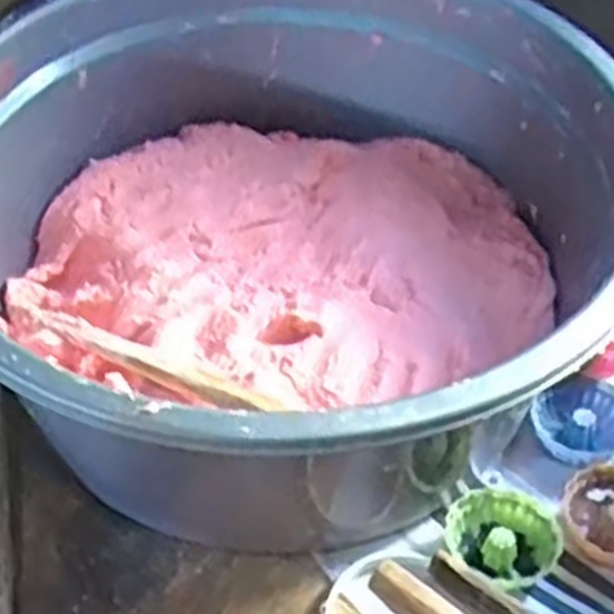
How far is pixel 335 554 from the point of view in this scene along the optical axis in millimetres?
570

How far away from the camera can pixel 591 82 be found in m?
0.60

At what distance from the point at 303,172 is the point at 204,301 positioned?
0.13 metres

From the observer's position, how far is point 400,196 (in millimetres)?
683

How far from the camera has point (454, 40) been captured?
690mm

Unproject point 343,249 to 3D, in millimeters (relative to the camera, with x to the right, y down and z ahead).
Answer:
(23, -37, 658)

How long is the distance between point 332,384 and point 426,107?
249 millimetres

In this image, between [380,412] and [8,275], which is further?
[8,275]

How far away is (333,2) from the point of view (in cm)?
71.6

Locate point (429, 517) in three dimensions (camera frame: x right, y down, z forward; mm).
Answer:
(72, 124, 593)

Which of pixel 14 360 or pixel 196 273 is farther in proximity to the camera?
pixel 196 273

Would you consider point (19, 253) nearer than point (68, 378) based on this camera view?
No

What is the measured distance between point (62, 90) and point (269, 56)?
153 mm

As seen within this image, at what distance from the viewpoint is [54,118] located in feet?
2.19

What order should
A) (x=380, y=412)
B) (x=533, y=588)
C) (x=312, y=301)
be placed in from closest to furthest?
1. (x=380, y=412)
2. (x=533, y=588)
3. (x=312, y=301)

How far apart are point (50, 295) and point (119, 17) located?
0.19m

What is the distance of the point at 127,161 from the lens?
70.5 centimetres

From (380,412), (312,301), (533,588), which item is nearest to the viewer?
(380,412)

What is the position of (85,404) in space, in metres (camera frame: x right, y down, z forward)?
(-0.095, 0.042, 0.428)

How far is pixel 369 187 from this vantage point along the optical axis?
68.9cm

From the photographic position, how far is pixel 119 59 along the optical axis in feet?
2.24

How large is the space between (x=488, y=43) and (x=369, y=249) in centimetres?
15.4

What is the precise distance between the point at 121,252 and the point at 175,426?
260 millimetres
